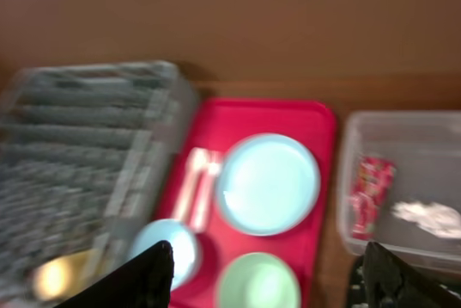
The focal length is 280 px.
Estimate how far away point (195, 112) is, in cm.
62.3
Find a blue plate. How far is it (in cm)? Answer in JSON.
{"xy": [267, 188], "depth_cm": 50.1}
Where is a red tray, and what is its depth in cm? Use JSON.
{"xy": [231, 119], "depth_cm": 59.4}
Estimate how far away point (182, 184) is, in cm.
55.2
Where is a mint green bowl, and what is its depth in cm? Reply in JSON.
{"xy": [257, 280], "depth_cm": 44.0}
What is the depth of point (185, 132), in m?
0.60
